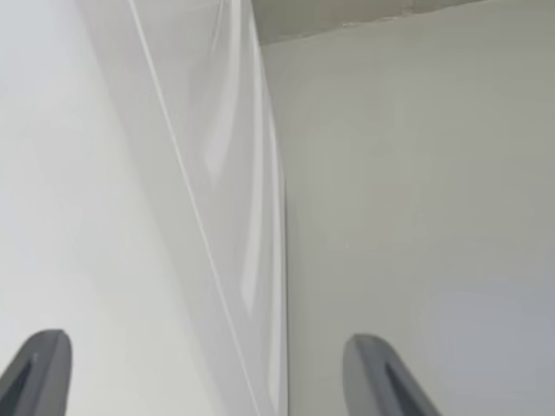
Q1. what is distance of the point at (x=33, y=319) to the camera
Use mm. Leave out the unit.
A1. 235

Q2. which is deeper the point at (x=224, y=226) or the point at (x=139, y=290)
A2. point at (x=224, y=226)

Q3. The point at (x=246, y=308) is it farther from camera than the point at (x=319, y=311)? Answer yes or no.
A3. no

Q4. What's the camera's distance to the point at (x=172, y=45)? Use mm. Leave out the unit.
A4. 249

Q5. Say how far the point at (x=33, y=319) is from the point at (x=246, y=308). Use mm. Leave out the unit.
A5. 132

